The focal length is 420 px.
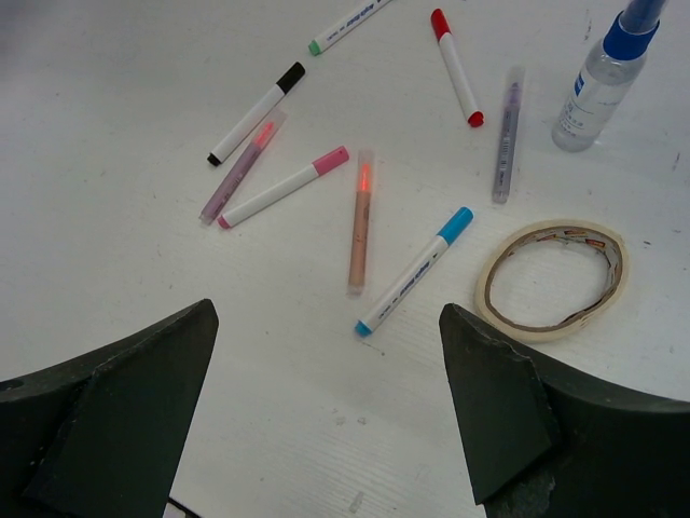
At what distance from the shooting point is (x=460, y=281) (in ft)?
1.013

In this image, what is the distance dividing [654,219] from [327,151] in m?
0.253

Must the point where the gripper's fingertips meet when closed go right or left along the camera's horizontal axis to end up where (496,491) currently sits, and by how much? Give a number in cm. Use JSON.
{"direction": "right", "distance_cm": 4.1}

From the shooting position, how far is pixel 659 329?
0.276 m

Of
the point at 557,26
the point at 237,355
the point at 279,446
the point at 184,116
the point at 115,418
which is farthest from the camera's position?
the point at 184,116

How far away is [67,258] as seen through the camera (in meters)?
0.379

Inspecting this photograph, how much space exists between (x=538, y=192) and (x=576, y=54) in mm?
131

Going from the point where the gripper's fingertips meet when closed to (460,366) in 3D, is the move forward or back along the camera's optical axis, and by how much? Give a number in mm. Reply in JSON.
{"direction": "back", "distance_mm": 23}

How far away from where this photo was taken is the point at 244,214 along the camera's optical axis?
0.351m

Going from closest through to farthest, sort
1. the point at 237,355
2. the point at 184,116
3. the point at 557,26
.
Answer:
the point at 237,355, the point at 557,26, the point at 184,116

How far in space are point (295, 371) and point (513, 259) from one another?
179mm

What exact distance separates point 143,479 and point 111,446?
1.9 cm

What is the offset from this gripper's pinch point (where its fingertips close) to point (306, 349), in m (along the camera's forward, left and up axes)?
(0.166, 0.023, -0.046)

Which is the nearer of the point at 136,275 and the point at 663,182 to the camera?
the point at 663,182

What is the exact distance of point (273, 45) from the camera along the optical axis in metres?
0.407

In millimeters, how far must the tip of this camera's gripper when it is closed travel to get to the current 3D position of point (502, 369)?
70

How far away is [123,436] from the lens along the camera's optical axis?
89 millimetres

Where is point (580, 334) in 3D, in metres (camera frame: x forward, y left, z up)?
(0.283, -0.159, -0.046)

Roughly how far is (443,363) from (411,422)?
1.82 inches

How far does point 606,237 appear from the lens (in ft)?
0.938

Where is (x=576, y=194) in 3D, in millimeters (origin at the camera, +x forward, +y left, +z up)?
(312, -172, 53)

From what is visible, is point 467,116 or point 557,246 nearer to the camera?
point 557,246

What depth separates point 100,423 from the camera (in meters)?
0.080

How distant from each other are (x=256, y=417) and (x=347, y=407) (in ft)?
0.225

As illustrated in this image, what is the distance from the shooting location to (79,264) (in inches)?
14.76

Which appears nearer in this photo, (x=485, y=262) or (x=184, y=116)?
(x=485, y=262)

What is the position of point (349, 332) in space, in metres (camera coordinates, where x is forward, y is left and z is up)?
(0.313, -0.003, -0.050)
